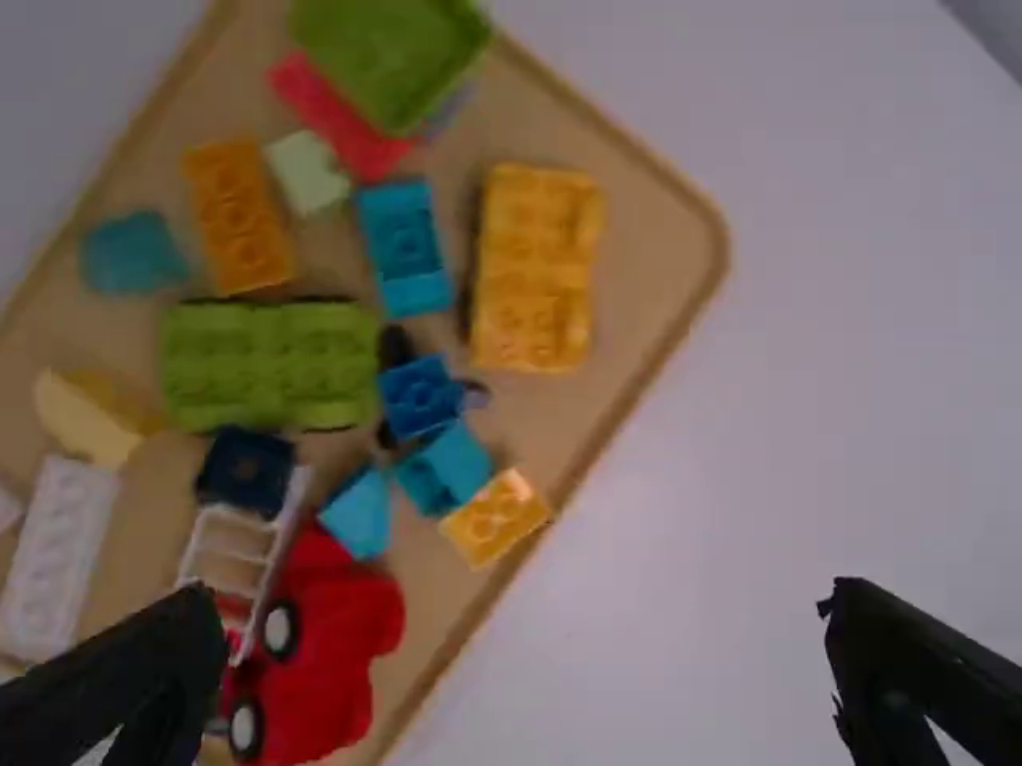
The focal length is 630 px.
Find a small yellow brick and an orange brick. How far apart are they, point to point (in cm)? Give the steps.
Small yellow brick: at (497, 514), depth ≈ 30.2 cm
Orange brick: at (241, 217), depth ≈ 27.6 cm
Difference across the image ≈ 17.7 cm
Depth difference = 30.2 − 27.6 = 2.6 cm
Distance = √(difference across the image² + depth difference²) = √(17.7² + 2.6²) = 17.9 cm
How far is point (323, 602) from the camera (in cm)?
27.2
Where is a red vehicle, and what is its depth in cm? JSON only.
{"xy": [328, 645], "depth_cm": 27.3}
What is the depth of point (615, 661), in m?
0.347
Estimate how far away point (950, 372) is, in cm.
35.6
